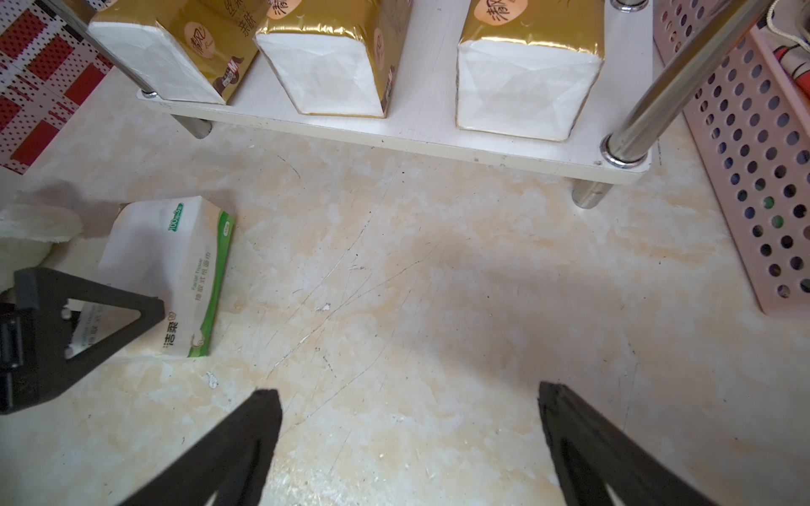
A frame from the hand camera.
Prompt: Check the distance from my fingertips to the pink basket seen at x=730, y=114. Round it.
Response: approximately 35 cm

